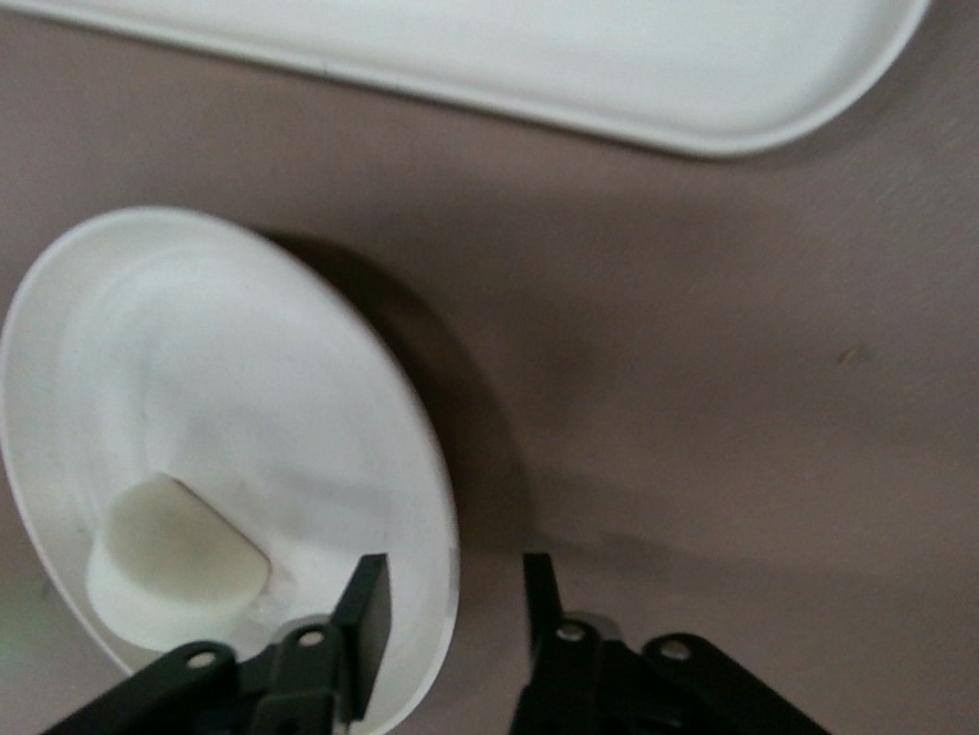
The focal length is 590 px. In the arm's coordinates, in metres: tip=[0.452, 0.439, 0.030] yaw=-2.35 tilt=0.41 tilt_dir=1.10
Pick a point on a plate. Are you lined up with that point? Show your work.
Plate: at (172, 345)
Spot straight below the gripper: (495, 533)
Offset right in the picture: about -0.120 m
Offset up in the picture: about 0.056 m
Picture right, in the arm's axes = (cos(yaw), sin(yaw)) = (cos(-2.35), sin(-2.35)) = (-0.703, -0.711)
Picture up, in the arm's axes = (-sin(yaw), cos(yaw)) = (0.711, -0.703)
Move = offset right * picture right + offset up * picture up = -0.120 * (-0.703, -0.711) + 0.056 * (0.711, -0.703) = (0.124, 0.046) m
Target = tip + move = (0.452, 0.439) + (0.124, 0.046) = (0.576, 0.485) m
Length of the move = sqrt(0.124^2 + 0.046^2) = 0.132 m
Lined up (within 0.02 m)? 0.132 >= 0.02, so no
